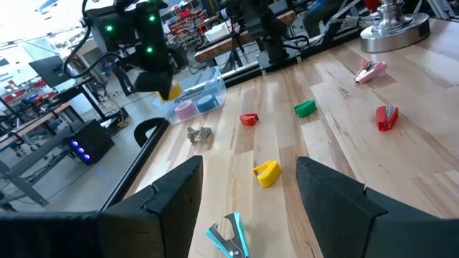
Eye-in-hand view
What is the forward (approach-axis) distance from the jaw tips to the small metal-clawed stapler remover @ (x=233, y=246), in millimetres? roughly 98 mm
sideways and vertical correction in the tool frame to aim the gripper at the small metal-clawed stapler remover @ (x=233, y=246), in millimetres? 8 mm left; 150 mm down
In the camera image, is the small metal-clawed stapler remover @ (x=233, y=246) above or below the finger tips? below
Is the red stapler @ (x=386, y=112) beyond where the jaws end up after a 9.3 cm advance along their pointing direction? yes
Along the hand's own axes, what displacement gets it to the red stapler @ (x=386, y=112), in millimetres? 208 mm right; 30 mm down; 219 mm forward
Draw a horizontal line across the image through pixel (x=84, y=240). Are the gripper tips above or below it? above
